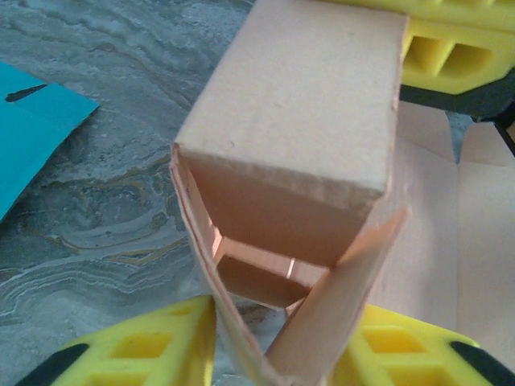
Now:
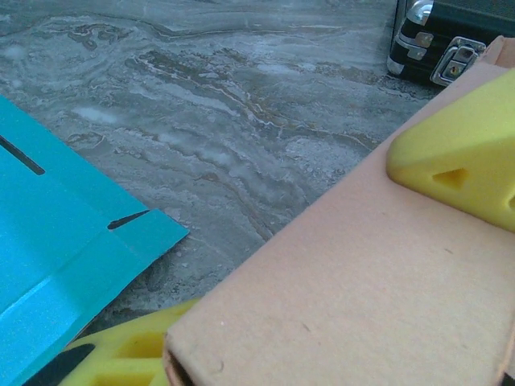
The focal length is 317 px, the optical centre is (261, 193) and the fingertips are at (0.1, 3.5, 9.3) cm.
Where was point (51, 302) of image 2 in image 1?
out of view
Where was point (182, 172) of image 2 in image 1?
[72, 43]
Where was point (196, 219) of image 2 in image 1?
[103, 91]
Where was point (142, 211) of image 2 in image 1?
[40, 85]
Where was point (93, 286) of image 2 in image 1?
[13, 160]
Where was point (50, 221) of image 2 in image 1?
out of view
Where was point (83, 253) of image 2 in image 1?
out of view
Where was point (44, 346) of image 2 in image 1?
out of view
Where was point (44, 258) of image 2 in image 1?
out of view
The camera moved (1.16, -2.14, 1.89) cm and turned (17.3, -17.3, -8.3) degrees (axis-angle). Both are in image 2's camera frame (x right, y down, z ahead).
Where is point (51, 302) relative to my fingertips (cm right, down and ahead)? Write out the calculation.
Same point in image 1: out of view, so can't triangulate
Depth ~ 12.2 cm
Right of the camera ~ -8.2 cm
Down from the camera ~ 4.3 cm
From the fingertips = (right, down, depth) - fingertips = (-8.2, 4.3, 12.2) - (0.1, 3.5, 9.3) = (-8.3, 0.8, 2.9) cm
Between the fingers? no
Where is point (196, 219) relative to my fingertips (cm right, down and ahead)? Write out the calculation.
Same point in image 1: (103, 91)
Lens distortion: small
Without the rotation = (103, 91) rotated by (-17.3, 17.3, 8.3) degrees = (222, 183)
Disparity in y = 183 - 219 = -36 px
Pixels from centre = 183 - 193 = -10 px
Depth = (focal length * move down - pixels from centre * move ahead) / disparity = (317 * (-2.14) - (-10) * 1.89) / (-36) = (-678.38 - (-18.9)) / (-36) = -659.48 / (-36) = 18.3 cm
Right of the camera = (x - centre x) * depth / focal length = (196 - 261) * 18.3 / 317 = -3.8 cm
Down from the camera = (y - centre y) * depth / focal length = (219 - 193) * 18.3 / 317 = 1.5 cm
From the fingertips = (right, down, depth) - fingertips = (-3.8, 1.5, 18.3) - (0.1, 3.5, 9.3) = (-3.9, -2.0, 9.0) cm
Between the fingers? no
